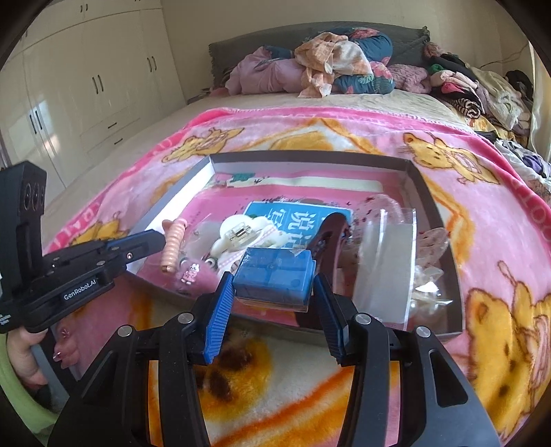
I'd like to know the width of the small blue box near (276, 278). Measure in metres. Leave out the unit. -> 0.043
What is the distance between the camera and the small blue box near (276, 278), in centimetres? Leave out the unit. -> 10.9
